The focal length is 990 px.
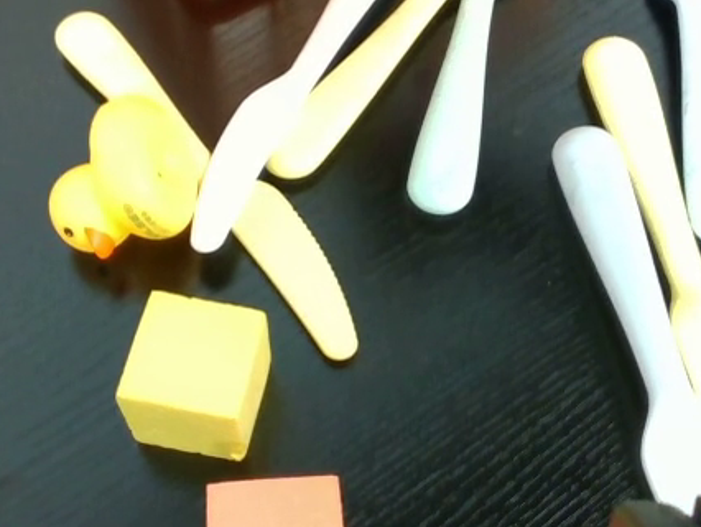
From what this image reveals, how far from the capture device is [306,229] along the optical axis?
340 millimetres

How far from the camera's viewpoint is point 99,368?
0.313 meters

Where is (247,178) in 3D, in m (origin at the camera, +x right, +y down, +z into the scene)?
(-0.035, -0.029, 0.339)

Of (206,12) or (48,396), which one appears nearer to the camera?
(48,396)

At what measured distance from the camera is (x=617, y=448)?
302 mm

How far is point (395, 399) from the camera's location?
0.310 meters

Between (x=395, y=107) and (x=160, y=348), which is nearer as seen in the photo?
(x=160, y=348)

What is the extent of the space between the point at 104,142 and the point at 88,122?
0.067 meters

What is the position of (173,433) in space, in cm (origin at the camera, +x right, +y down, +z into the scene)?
(-5.2, 5.0, 28.7)

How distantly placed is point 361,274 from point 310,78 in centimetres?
8.4

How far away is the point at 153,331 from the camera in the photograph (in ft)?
0.916

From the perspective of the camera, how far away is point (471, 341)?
321mm

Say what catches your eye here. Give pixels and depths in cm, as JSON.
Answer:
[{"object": "grey fork", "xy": [636, 343], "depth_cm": 32.0}]

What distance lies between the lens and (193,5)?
0.399 m

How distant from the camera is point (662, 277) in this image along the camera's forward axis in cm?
33.8

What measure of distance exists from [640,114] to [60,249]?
0.211m

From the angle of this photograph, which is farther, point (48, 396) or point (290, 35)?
point (290, 35)

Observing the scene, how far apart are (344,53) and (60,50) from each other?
0.109 metres
